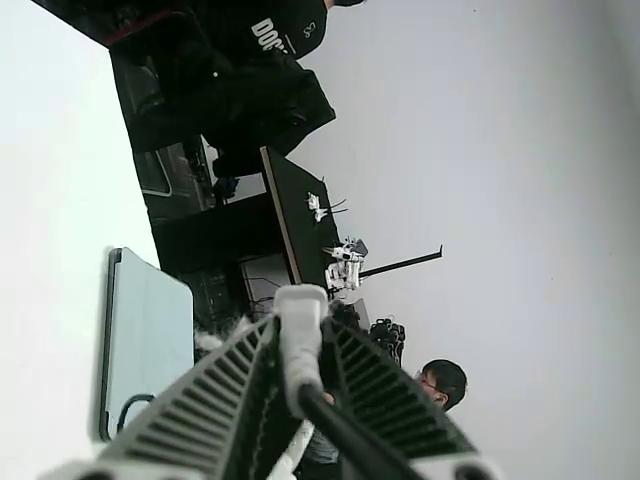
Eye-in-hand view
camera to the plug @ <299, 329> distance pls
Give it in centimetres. about 11.5 cm
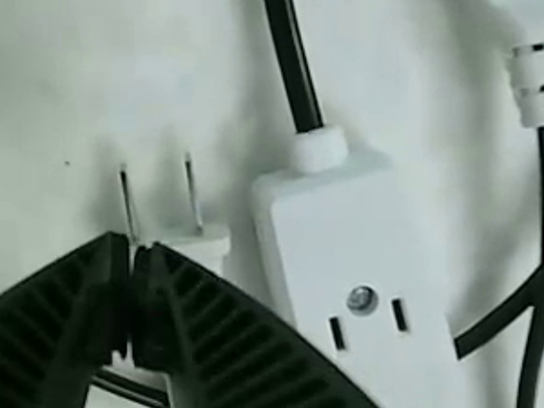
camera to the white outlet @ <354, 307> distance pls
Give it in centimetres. about 15.9 cm
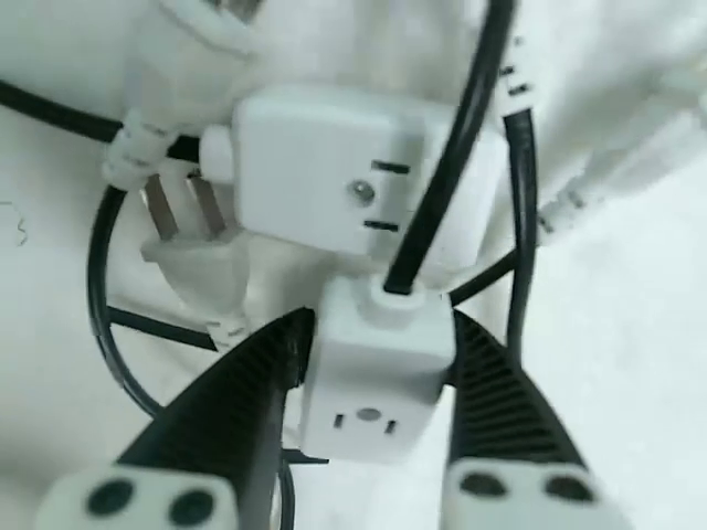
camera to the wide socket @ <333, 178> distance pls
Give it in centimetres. about 8.9 cm
